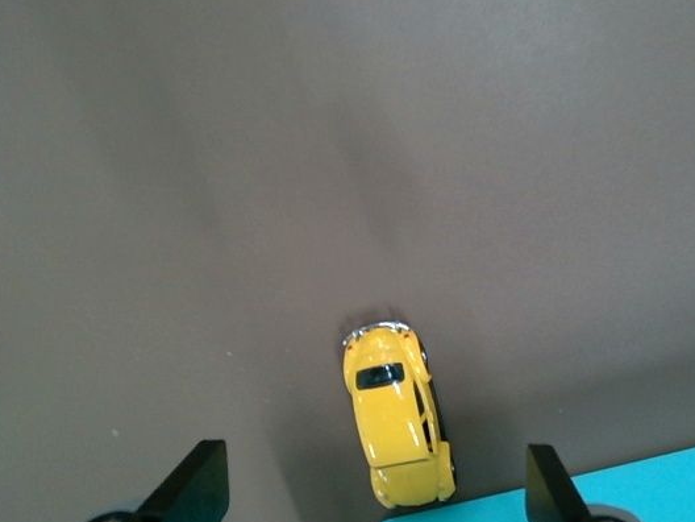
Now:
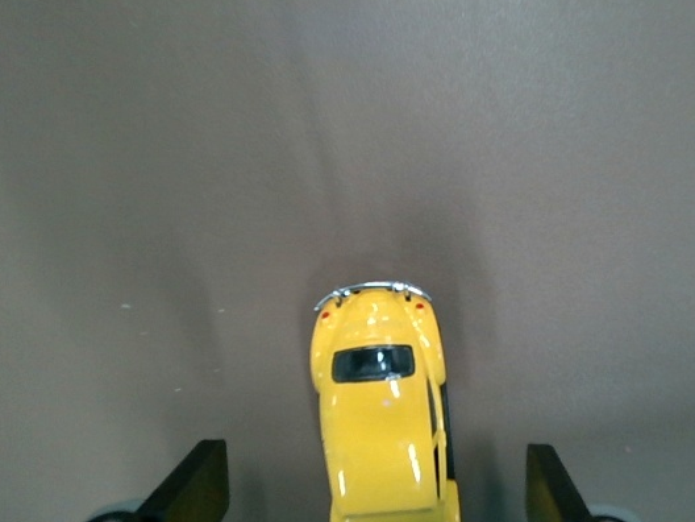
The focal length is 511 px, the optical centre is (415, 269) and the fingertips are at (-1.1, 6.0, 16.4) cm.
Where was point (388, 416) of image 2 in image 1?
[393, 407]
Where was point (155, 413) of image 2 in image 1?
[257, 417]
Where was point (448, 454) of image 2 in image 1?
[439, 424]
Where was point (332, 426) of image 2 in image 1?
[361, 416]
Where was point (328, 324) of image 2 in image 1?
[351, 354]
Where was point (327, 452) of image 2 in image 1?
[360, 432]
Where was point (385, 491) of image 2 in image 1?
[398, 451]
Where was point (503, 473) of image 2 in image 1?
[478, 432]
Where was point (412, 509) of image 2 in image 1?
[415, 460]
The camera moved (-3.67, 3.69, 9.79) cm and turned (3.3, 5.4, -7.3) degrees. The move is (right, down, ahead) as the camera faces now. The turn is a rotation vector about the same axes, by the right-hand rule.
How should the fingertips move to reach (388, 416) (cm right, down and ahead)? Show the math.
Same point in image 1: (393, 407)
Lens distortion: small
Corrected for the turn = (393, 407) rotated by (-3.3, -5.4, 7.3) degrees = (324, 433)
Disparity in x = 324 - 388 = -64 px
Pixels from centre = 324 - 415 = -91 px
Depth = (focal length · move right - pixels from centre · move ahead) / disparity = (511 · (-3.67) - (-91) · 9.79) / (-64) = (-1875.37 - (-890.89)) / (-64) = -984.48 / (-64) = 15.4 cm
Right of the camera = (x - centre x) · depth / focal length = (388 - 415) · 15.4 / 511 = -0.8 cm
Down from the camera = (y - centre y) · depth / focal length = (416 - 269) · 15.4 / 511 = 4.4 cm
Offset = (right, down, depth) - fingertips = (-0.8, 4.4, 15.4) - (-1.1, 6.0, 16.4) = (0.3, -1.6, -1.0) cm
Is that point where the fingertips would close? maybe
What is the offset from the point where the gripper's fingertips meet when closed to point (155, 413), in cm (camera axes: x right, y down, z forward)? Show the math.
Same point in image 1: (257, 417)
Lens distortion: small, but the point shifts too little to triangulate reliably
Depth ≈ 19.0 cm
Right of the camera = (x - centre x) · depth / focal length = (155 - 415) · 19.0 / 511 = -9.7 cm
Down from the camera = (y - centre y) · depth / focal length = (413 - 269) · 19.0 / 511 = 5.4 cm
Offset = (right, down, depth) - fingertips = (-9.7, 5.4, 19.0) - (-1.1, 6.0, 16.4) = (-8.6, -0.6, 2.6) cm
Is that point where the fingertips would close? no
